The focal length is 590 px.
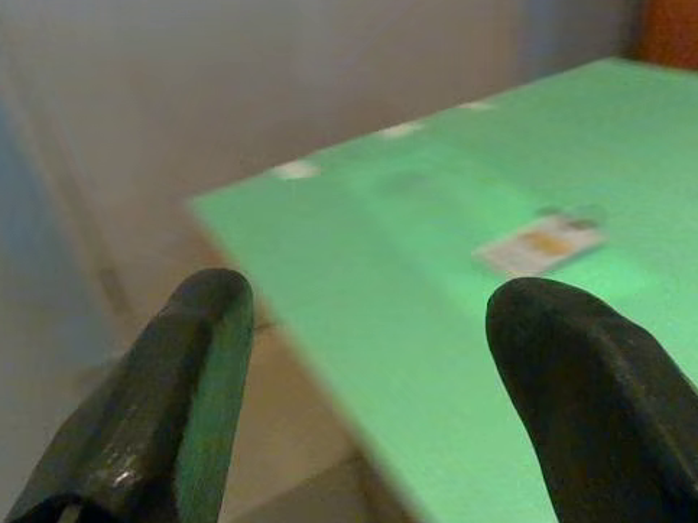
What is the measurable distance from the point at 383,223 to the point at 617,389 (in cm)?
43.8

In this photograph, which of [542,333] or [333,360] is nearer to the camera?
[542,333]

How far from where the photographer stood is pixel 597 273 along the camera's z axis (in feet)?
1.328

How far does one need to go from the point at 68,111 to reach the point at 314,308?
0.640m

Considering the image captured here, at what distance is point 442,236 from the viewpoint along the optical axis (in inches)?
18.55

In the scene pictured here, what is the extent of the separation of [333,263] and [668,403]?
0.401 meters

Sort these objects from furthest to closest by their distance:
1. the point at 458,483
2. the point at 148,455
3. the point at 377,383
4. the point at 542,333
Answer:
the point at 377,383, the point at 458,483, the point at 542,333, the point at 148,455

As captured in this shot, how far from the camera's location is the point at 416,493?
0.918 feet

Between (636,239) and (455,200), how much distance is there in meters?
0.150

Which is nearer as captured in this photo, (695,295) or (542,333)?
(542,333)

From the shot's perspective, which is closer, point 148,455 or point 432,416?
point 148,455

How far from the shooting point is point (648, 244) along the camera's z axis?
1.400 ft

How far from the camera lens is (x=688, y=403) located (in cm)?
6.6

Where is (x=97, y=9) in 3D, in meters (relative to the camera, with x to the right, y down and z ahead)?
(-0.357, -0.358, 0.813)

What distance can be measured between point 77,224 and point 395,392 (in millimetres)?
766

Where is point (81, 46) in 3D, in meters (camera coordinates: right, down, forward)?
(-0.384, -0.308, 0.825)

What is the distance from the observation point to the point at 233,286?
94 millimetres

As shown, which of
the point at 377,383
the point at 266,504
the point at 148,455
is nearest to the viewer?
the point at 148,455

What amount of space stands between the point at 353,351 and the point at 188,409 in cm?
31.3

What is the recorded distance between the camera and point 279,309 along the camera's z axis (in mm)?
422

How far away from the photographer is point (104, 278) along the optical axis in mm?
1001

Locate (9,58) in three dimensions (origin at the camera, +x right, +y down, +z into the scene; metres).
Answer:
(-0.471, -0.281, 0.793)

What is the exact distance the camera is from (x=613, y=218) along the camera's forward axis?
1.513ft
